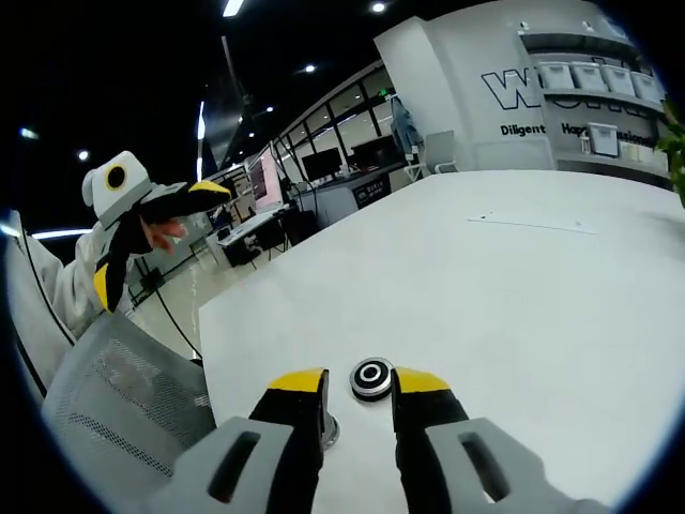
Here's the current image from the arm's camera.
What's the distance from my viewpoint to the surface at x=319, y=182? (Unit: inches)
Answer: 109.8 inches
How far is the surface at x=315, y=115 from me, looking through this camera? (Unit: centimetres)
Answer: 413.1 centimetres
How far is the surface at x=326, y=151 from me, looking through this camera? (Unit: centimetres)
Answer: 272.5 centimetres
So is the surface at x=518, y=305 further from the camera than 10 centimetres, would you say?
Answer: yes
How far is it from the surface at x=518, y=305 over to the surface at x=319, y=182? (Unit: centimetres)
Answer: 287.5 centimetres
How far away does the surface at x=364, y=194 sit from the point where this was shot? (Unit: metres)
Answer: 2.266 metres
